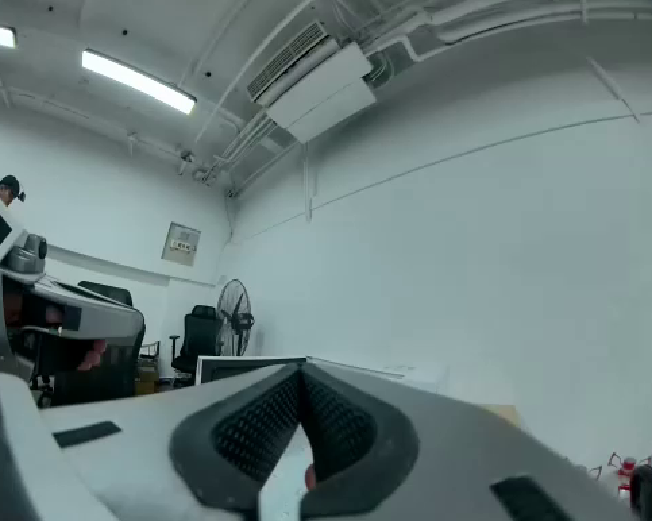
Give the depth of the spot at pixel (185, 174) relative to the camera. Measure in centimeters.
I'd estimate 243 cm.

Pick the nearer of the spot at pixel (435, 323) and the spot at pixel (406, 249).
The spot at pixel (435, 323) is nearer.

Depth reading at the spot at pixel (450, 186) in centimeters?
Estimated at 110 cm.

